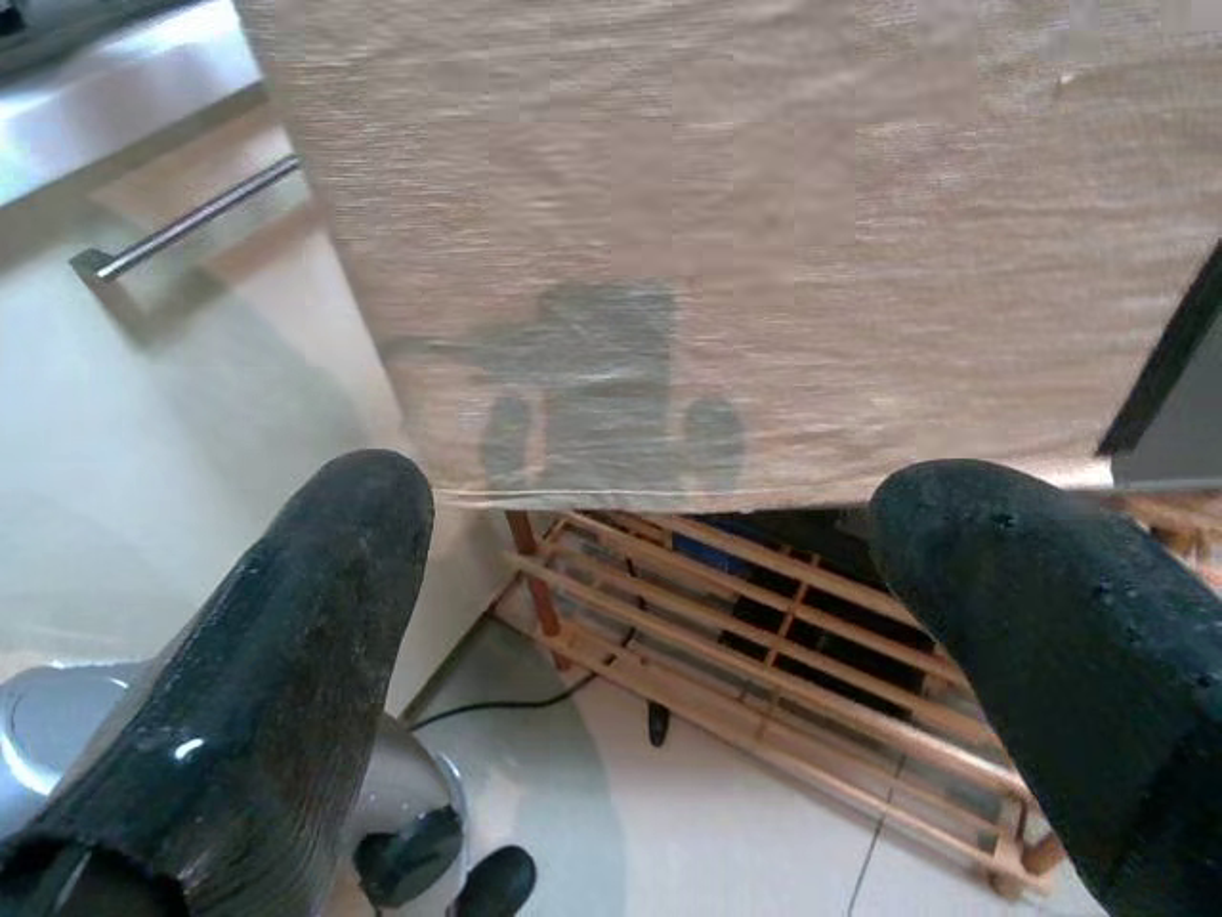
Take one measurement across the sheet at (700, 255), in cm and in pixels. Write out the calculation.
True size ~ 30.0 cm
Opposite edges: (340, 255), (1209, 255)
Size in pixels = 1209 - 340 = 869 px
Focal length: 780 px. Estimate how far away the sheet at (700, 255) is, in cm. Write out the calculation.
Distance from the camera = focal length * true size / size in pixels = 780 * 30.0 / 869 = 26.9 cm
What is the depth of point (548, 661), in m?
0.90
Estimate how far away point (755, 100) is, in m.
0.23
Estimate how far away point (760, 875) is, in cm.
77.0
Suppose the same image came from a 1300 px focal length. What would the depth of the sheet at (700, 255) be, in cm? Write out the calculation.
Distance from the camera = focal length * true size / size in pixels = 1300 * 30.0 / 869 = 44.9 cm
